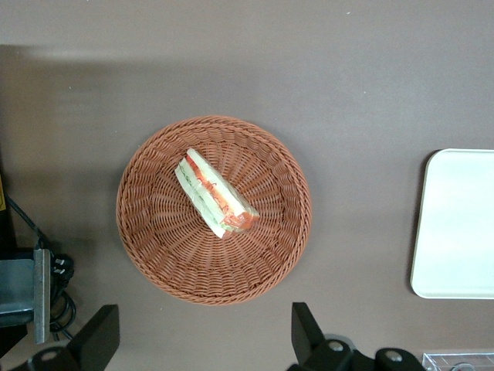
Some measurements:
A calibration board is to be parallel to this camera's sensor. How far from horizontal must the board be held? 10°
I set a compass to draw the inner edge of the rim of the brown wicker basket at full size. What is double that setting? 27.3 centimeters
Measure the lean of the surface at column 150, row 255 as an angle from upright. 33°
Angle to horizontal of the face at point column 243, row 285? 60°
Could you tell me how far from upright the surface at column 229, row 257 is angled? 86°
